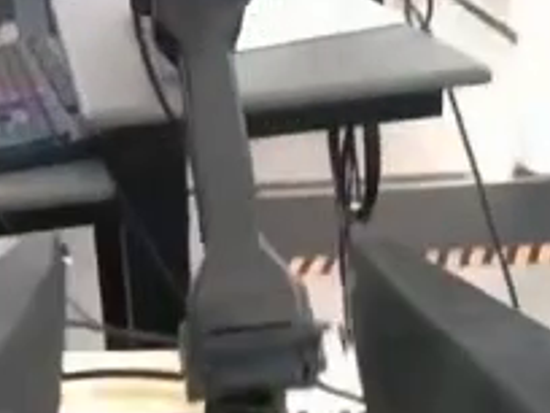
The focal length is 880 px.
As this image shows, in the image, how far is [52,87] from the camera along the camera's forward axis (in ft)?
3.721

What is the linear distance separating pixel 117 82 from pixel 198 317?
19.38 inches

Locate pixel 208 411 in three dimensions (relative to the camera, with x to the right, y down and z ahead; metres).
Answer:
(-0.047, 0.138, 0.607)

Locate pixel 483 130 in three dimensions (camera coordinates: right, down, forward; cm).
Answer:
(78.2, -29.8, 351.0)

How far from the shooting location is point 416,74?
1.010m

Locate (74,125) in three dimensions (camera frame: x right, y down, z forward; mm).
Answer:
(-236, -94, 998)

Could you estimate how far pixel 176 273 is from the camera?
38.11 inches

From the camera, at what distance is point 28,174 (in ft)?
3.106

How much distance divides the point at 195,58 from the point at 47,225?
0.395 meters

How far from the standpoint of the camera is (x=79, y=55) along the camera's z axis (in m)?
1.071

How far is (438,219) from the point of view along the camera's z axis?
9.323ft

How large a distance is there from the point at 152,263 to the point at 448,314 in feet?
2.918

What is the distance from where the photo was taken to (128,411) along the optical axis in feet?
2.207

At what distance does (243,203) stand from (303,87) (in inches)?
16.26

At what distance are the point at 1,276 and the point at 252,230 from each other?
0.488m

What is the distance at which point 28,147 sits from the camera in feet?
3.162

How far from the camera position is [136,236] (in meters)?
0.947

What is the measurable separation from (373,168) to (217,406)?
86.4 cm
